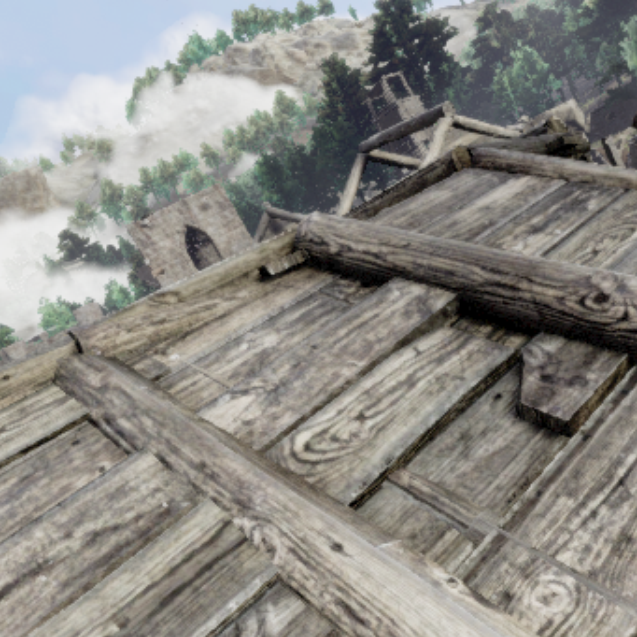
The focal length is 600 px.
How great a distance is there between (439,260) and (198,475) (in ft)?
6.89

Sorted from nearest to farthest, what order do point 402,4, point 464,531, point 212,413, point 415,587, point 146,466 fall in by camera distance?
1. point 415,587
2. point 464,531
3. point 146,466
4. point 212,413
5. point 402,4

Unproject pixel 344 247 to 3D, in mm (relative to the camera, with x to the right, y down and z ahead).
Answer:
(225, -551, 4664)

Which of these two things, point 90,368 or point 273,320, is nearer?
point 90,368

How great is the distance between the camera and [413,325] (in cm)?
370

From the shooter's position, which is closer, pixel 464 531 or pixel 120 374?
pixel 464 531

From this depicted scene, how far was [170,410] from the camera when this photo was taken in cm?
345

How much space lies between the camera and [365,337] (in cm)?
372

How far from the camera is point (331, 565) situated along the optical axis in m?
2.37

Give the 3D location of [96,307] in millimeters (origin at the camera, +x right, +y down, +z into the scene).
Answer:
(-14132, -705, 40997)

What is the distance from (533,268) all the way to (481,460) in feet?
4.59

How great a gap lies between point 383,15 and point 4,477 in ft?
196

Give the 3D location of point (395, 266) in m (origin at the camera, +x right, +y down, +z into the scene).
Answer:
(0.57, -0.38, 4.29)

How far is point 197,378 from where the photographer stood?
3.89 meters

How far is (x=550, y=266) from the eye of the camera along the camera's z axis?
3.56 m

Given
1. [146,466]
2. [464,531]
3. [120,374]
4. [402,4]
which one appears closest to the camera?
[464,531]

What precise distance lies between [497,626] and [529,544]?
42cm

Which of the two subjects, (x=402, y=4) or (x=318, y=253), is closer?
(x=318, y=253)

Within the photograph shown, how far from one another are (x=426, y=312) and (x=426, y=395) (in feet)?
2.50

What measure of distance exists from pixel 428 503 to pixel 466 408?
679mm

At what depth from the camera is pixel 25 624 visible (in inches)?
101

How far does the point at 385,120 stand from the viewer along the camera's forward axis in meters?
51.5

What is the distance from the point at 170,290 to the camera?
180 inches
